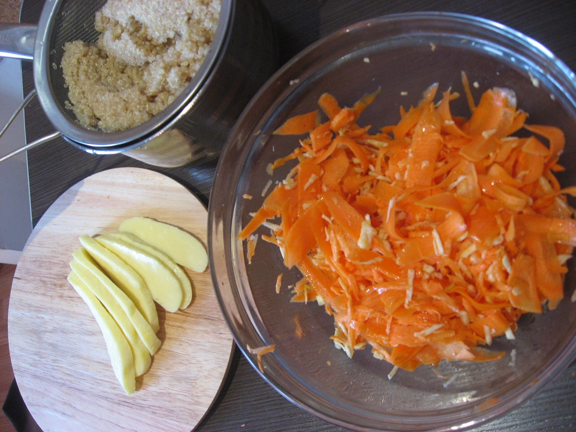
Find the distance between the orange carrot shaving at <299, 124> and the camera. Use mm.
352 mm

For point <403, 222> and point <192, 274>, whose distance to the camera is larger?
point <192, 274>

Given the pale yellow potato slice at <109, 336> and point <414, 230>, return the one farther from the camera.
the pale yellow potato slice at <109, 336>

Tell me the distance from the camera to point <281, 113>. Use mm.
355 mm

